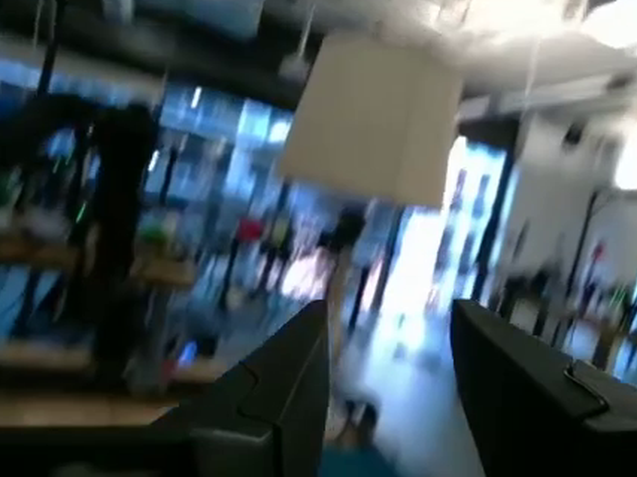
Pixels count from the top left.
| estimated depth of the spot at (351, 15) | 4.05 metres |
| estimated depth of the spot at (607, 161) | 4.29 metres |
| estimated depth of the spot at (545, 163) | 4.37 metres |
